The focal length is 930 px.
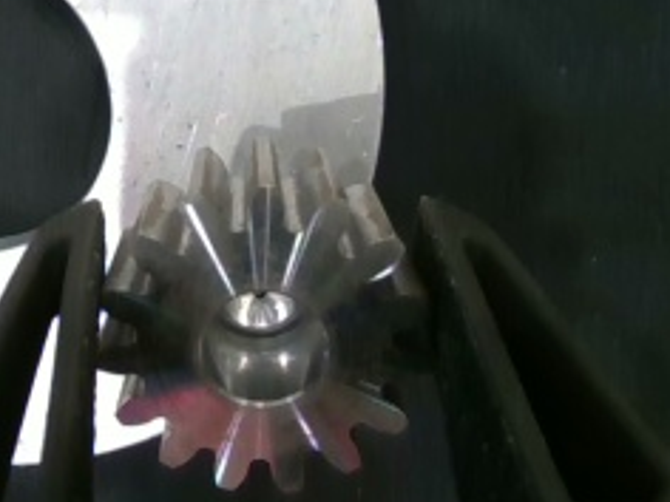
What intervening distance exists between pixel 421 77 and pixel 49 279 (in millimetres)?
75

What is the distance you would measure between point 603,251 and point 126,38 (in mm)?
89

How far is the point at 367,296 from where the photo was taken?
4.36 inches

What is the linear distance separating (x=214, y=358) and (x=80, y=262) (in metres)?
0.019

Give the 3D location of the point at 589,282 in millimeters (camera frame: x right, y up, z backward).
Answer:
(43, -6, -170)

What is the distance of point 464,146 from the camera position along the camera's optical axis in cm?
16.0

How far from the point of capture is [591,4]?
154mm

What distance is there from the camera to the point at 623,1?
0.154 meters

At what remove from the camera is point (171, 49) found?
142mm

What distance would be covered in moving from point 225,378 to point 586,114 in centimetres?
8.3

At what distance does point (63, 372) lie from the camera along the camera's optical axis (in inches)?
3.53

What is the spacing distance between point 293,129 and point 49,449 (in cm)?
7.9

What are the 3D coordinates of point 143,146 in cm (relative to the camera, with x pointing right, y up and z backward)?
(-3.1, 1.7, -14.6)

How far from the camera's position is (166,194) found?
0.119 meters

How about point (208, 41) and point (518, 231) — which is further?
point (518, 231)

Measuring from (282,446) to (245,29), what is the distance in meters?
0.066

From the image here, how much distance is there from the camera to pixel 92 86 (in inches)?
5.91

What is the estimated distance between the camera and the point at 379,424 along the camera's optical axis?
115 millimetres

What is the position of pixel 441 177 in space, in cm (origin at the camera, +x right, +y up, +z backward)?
(1.7, 1.2, -16.1)
